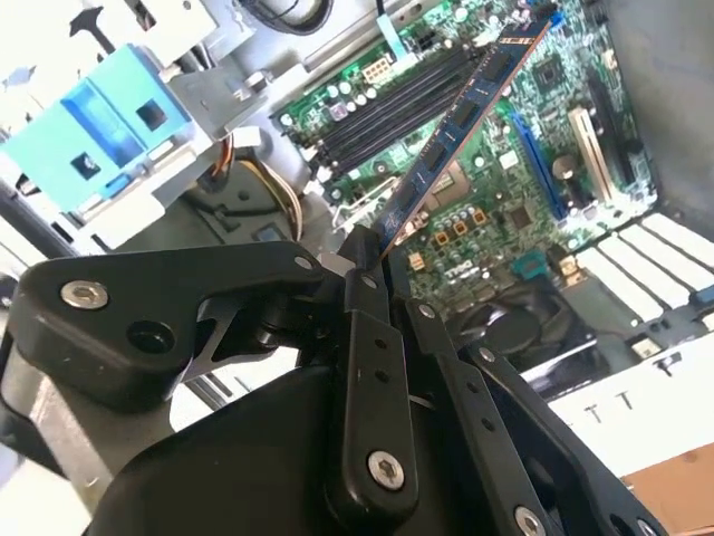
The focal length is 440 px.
the point at <340, 51>/the point at <457, 471> farther from lens = the point at <340, 51>
the point at <469, 352> depth from viewpoint = 112 mm
the point at <259, 216> camera distance = 395 mm
the point at <76, 267> depth estimate = 73 mm
shallower of the point at <216, 432> and the point at <186, 239> = the point at <216, 432>
